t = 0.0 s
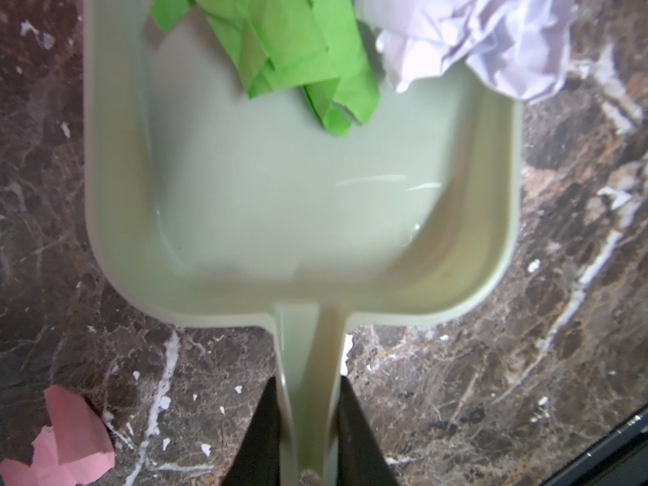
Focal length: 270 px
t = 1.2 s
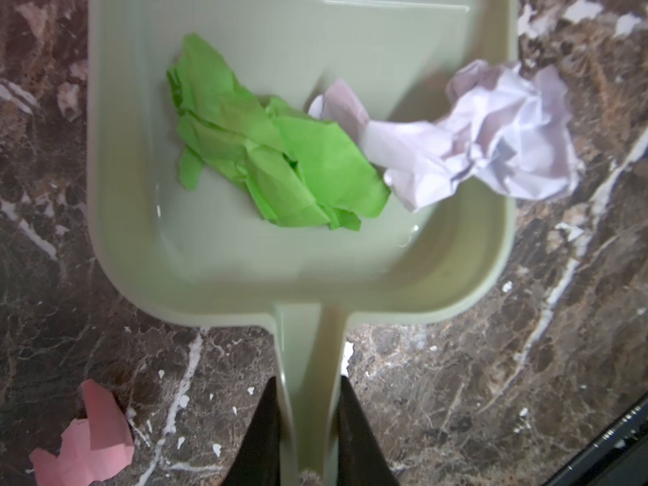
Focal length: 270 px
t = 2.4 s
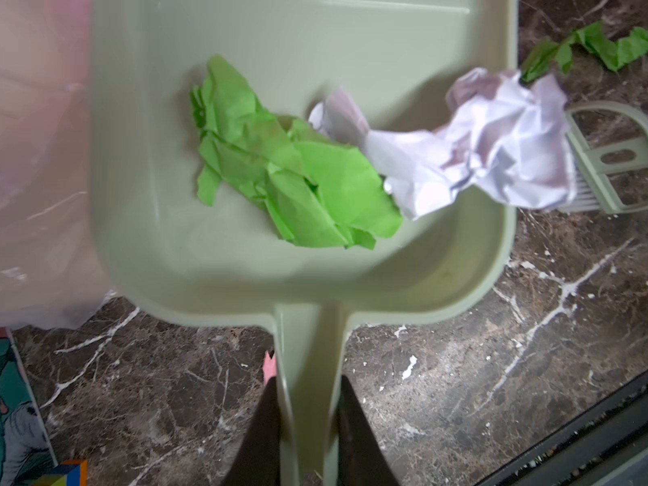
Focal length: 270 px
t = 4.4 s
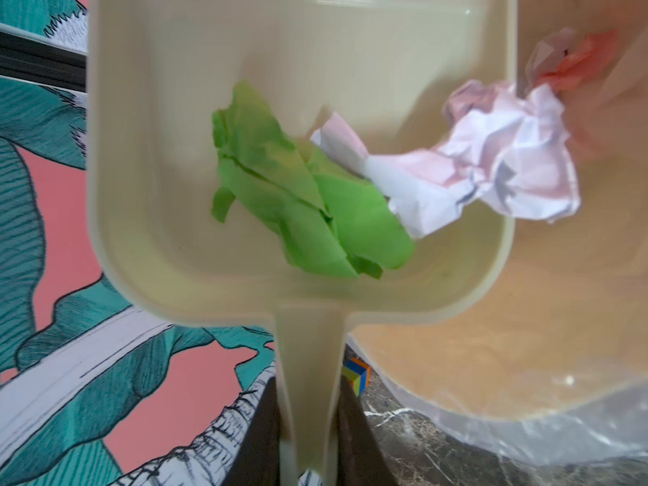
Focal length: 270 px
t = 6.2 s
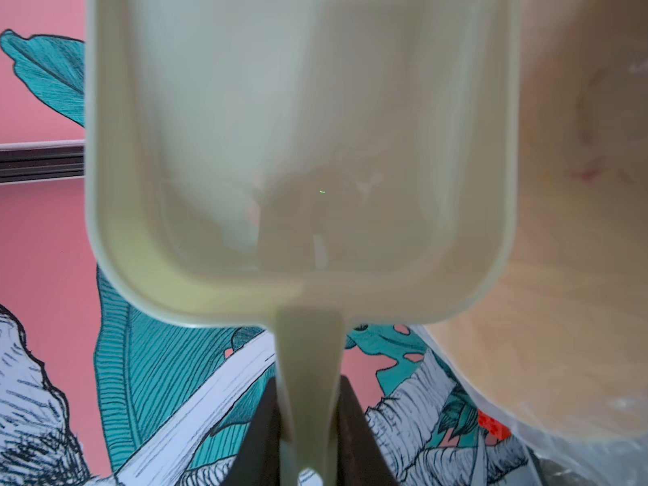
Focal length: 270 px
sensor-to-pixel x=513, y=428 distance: 4.4 inches
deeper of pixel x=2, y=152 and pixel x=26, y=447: pixel x=2, y=152
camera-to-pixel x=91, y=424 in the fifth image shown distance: 12.0 inches
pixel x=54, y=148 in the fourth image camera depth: 11.6 inches
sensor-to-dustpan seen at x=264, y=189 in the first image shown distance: 3.7 inches
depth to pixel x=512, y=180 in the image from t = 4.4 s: 2.7 inches
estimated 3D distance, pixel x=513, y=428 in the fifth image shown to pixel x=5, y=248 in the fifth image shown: 21.5 inches
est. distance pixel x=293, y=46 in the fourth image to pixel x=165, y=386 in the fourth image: 14.1 inches
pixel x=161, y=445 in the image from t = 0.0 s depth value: 6.0 inches
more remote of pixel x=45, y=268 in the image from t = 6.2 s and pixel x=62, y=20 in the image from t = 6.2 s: pixel x=45, y=268 in the image from t = 6.2 s
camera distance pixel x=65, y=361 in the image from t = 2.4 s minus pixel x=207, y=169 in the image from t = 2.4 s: 11.2 inches
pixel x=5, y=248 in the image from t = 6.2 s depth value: 13.2 inches
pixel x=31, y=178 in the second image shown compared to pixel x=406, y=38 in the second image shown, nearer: pixel x=406, y=38 in the second image shown
